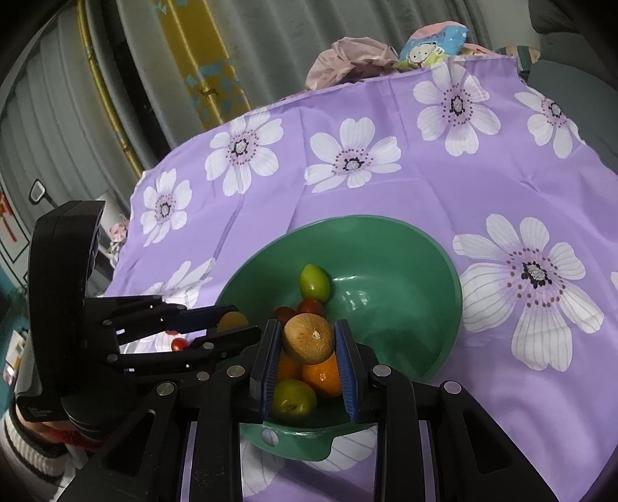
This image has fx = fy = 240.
- the spot at (399,299) camera depth (centimetres): 22
- distance from camera to the spot at (240,96) (centimetres): 86
- viewer distance to the spot at (320,231) (centimetres): 25
- the spot at (399,299) distance from the spot at (320,231) (centimetres): 11
- the spot at (375,383) observed depth (centimetres): 7
- the spot at (313,445) distance to camera (centimetres): 10
